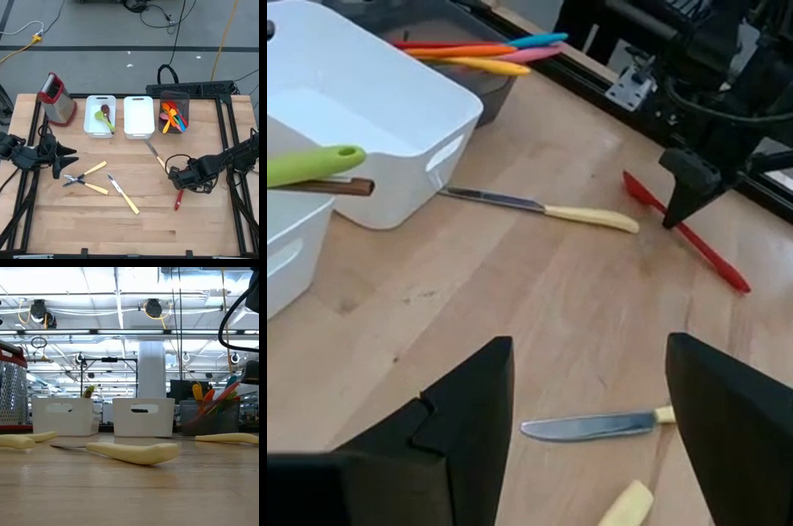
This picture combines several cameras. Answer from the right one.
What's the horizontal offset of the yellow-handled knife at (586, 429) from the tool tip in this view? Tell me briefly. 0.7 in right, roughly.
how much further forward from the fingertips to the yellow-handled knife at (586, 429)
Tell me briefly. Around 6.6 in to go.
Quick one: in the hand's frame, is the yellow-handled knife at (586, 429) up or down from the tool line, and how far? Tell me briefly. A correction of 6.1 in down.
